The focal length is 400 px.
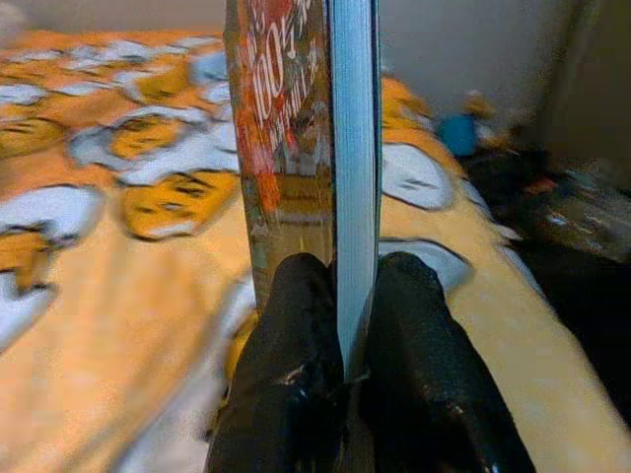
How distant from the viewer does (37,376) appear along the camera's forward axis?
0.772 ft

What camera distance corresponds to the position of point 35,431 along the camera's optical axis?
21.0cm

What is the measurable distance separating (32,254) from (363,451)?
1.151 feet

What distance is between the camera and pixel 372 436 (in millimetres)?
70

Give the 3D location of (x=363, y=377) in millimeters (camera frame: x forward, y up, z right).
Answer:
(72, -26, 9)

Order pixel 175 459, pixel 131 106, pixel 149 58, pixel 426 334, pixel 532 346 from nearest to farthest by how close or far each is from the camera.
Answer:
pixel 426 334, pixel 175 459, pixel 532 346, pixel 131 106, pixel 149 58

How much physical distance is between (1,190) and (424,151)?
45.9cm

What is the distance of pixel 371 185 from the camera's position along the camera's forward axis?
73mm

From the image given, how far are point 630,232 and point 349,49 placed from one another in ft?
3.208

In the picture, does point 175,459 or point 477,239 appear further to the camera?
point 477,239

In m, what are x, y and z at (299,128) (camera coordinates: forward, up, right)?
(0.112, 0.029, -0.005)

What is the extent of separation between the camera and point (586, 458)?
0.645 feet

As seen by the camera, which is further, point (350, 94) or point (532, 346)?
point (532, 346)

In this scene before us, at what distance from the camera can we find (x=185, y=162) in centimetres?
44.4

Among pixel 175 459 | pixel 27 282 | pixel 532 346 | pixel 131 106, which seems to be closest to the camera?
pixel 175 459

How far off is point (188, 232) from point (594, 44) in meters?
1.199

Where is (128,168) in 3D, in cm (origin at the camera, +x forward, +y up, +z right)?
(44.1, 7.2, -20.7)

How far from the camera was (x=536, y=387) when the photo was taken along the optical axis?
0.223 metres

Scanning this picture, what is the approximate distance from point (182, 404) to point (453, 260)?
0.683 feet

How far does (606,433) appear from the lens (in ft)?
0.690

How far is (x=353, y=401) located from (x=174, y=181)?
38.1 cm

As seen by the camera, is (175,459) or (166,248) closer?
(175,459)

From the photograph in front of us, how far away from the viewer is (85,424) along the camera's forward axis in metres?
0.211
